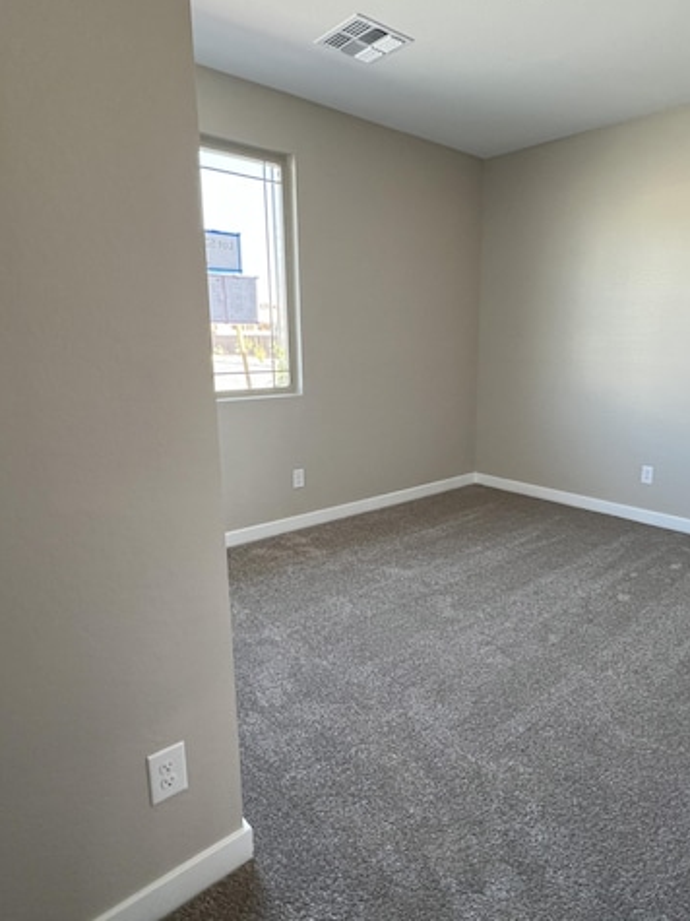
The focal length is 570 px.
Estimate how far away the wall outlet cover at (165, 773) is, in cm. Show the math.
Edge pixels: (184, 742), (153, 804)
Actual span ≈ 15.2 cm
Span in the image = √((184 − 153)² + (804 − 742)²) = 69 px
Depth = focal length × actual span ÷ span in the image = 570 × 15.2 ÷ 69 = 125.6 cm
